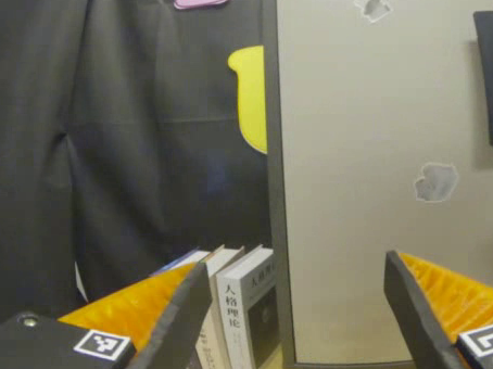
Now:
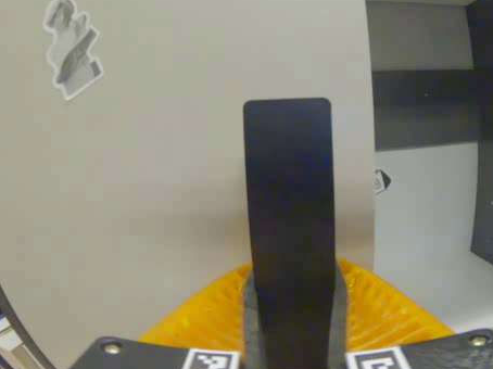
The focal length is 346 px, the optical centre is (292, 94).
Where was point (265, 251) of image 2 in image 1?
[489, 66]
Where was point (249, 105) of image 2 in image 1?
[476, 14]
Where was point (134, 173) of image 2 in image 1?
[415, 55]
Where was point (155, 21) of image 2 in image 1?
out of view
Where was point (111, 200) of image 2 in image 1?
[403, 70]
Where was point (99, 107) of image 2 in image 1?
[393, 27]
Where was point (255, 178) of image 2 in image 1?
[483, 39]
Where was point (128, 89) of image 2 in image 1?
[408, 19]
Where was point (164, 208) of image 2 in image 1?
[431, 71]
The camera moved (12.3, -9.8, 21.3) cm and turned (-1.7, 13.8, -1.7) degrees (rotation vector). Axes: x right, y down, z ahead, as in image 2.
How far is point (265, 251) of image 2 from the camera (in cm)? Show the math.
In image 1: (489, 66)
Lens distortion: too large to triangulate
Depth by eye ≈ 11.4 cm
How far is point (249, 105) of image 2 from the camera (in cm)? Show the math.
In image 1: (476, 14)
Lens distortion: too large to triangulate
Depth by eye ≈ 11.9 cm
